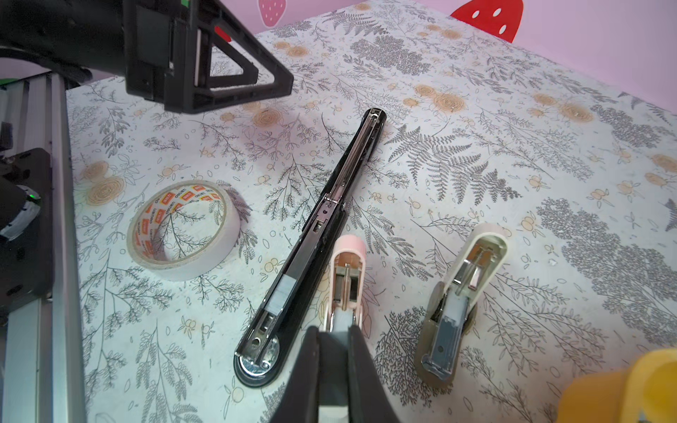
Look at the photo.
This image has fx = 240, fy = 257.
So how far away from us is the short grey strip at <280, 293> in this picture? Answer in mm. No need to be exact.
175

Calculate the distance from point <266, 131> to the tape roll at <183, 228>. Answer in mm. No need to be exact.
152

Depth of point <490, 169> minus depth of the black stapler at <311, 234>? Answer in mm. No need to be exact.
73

which one is more distant the beige stapler at <463, 289> or point <248, 265>
point <248, 265>

Of the tape roll at <183, 228> and point <87, 49>, which sits deeper in the scene?
tape roll at <183, 228>

what is distance of the staple strip at <340, 318> to the camera
Answer in mm. No need to be exact.
173

Depth of the pink stapler at <346, 270> from the viewer? Answer in mm. No need to be exact.
160

